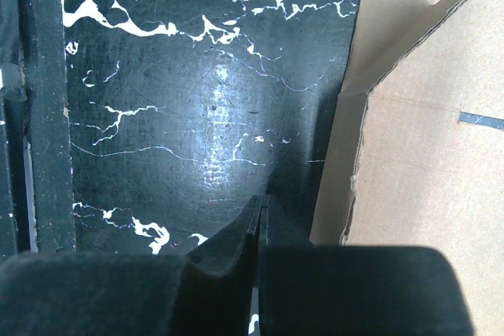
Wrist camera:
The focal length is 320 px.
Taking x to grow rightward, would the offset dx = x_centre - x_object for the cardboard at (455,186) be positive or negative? negative
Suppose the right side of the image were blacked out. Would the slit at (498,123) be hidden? yes
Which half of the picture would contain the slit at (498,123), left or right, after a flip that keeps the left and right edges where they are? right
